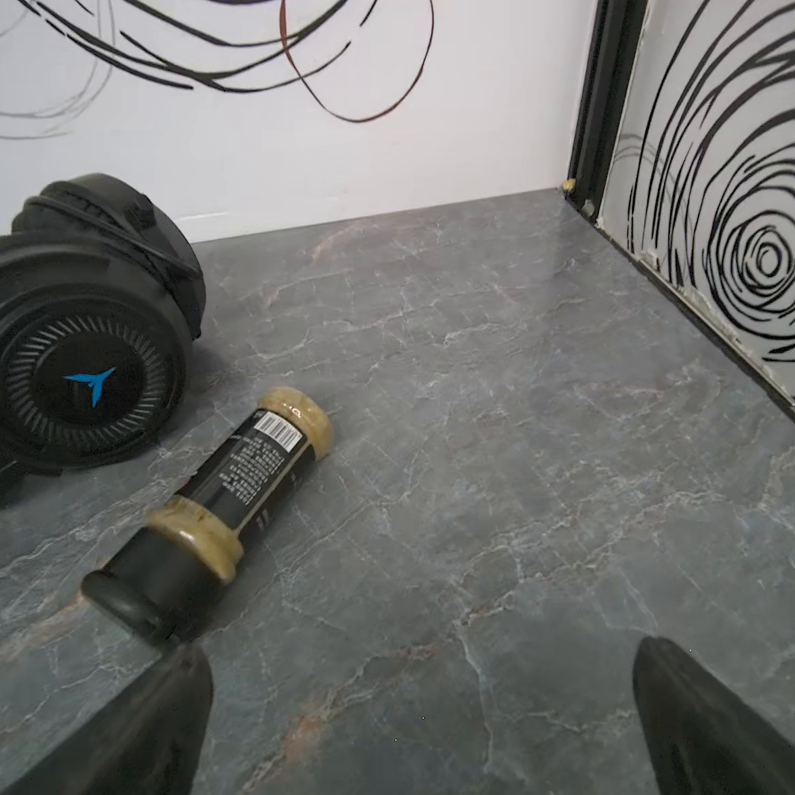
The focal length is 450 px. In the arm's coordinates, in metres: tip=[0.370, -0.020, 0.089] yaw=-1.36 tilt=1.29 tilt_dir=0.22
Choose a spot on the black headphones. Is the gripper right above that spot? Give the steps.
Black headphones: at (53, 328)
Spot straight below the gripper: (429, 756)
Gap right in the image ≈ -0.145 m
Gap up in the image ≈ 0.120 m
Image right, in the arm's axes = (cos(yaw), sin(yaw)) = (cos(-1.36), sin(-1.36)) = (0.209, -0.978)
Image up, in the arm's axes = (-sin(yaw), cos(yaw)) = (0.978, 0.209)
Move = gap right × image right + gap up × image up = -0.145 × (0.209, -0.978) + 0.120 × (0.978, 0.209) = (0.087, 0.167) m
Target = tip + move = (0.370, -0.020) + (0.087, 0.167) = (0.457, 0.147) m
Length of the move = √(0.087² + 0.167²) = 0.188 m
Lined up (within 0.02 m)? 0.188 ≥ 0.02, so no
